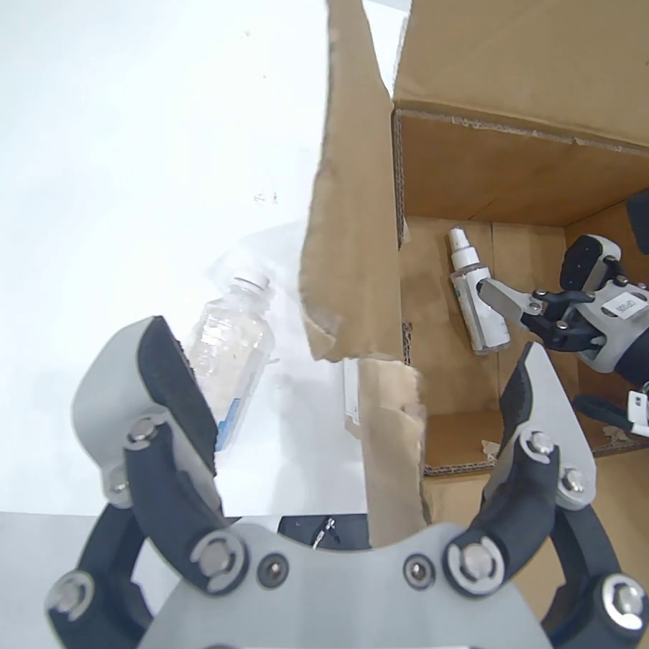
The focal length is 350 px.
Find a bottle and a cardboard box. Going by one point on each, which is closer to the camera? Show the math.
Bottle: pixel (487, 329), depth ≈ 36.6 cm
Cardboard box: pixel (560, 81), depth ≈ 23.4 cm
Compare the depths: 23.4 < 36.6
Answer: cardboard box
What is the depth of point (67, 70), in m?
0.31
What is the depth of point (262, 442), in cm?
33.2
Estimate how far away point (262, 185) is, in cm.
35.2
